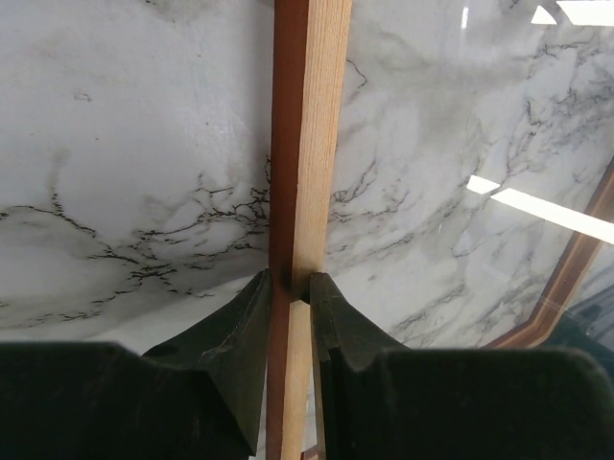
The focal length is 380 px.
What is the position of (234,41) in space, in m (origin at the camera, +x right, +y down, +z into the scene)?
(-0.022, -0.056, 0.109)

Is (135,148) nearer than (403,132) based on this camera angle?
Yes

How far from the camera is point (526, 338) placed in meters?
0.41

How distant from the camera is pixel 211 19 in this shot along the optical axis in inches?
4.06

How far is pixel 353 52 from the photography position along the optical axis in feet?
0.43

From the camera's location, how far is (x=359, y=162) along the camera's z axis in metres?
0.16

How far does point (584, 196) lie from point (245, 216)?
313 mm

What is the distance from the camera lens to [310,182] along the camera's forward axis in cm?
12.9

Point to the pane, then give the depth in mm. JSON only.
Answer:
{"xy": [432, 192], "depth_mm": 196}

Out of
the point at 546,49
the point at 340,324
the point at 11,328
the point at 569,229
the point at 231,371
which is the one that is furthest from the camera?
the point at 569,229

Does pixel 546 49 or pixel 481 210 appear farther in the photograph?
pixel 481 210

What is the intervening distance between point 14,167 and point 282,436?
0.18m

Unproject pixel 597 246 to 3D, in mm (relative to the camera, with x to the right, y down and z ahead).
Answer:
(303, 13, 391)

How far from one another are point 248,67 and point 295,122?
0.02 meters

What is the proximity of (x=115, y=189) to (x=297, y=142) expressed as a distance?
5.7 cm

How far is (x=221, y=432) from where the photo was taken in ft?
0.21

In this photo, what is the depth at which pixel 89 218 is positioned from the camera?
111mm

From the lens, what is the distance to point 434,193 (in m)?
0.20
